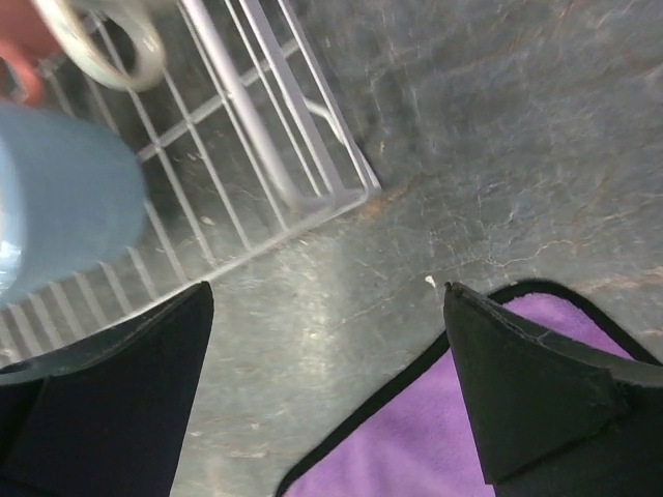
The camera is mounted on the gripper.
how much distance between gripper fingers and the handle located at 60,18

About 16.0 centimetres

Going 32 centimetres along the direction the fingers point: short of the mug located at 28,41 still? Yes or no?

No

remaining TCP advance to the grey-blue cup located at 73,183?

About 7.1 centimetres

Sideways, where's the mug located at 28,41 compared to the fingertips?

17.2 centimetres left

